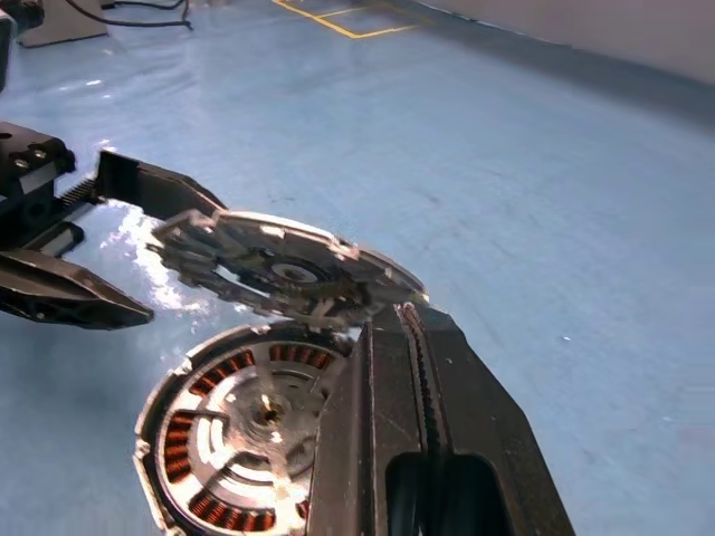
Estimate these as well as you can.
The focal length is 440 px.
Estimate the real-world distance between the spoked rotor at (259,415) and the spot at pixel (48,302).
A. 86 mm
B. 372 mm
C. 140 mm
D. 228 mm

A. 86 mm

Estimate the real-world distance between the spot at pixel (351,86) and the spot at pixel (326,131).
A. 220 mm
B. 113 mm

B. 113 mm

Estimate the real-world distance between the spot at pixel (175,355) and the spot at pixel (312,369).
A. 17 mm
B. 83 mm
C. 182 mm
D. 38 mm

B. 83 mm

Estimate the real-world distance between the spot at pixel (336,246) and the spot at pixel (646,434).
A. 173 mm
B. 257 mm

A. 173 mm

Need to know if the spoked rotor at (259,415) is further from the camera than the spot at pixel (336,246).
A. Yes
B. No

A. Yes

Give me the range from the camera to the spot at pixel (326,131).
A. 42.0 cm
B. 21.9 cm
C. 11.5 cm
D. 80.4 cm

A. 42.0 cm

